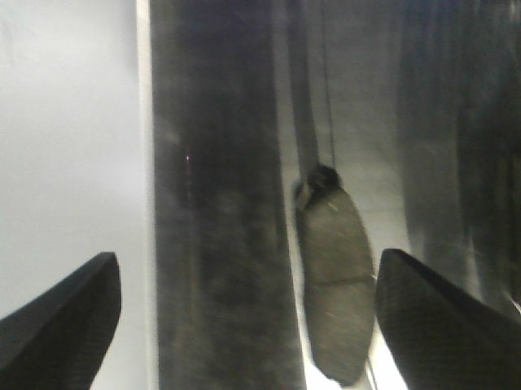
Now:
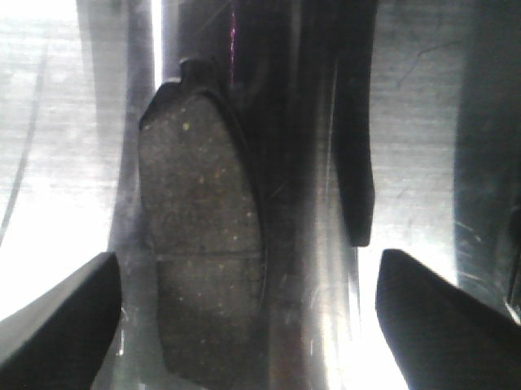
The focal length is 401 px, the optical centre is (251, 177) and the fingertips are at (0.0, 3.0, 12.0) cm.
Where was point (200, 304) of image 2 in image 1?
[341, 316]
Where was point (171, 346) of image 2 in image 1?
[324, 351]
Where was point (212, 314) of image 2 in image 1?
[348, 323]
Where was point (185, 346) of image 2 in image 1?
[333, 350]
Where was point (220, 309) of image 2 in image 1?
[353, 318]
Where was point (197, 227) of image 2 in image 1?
[339, 265]
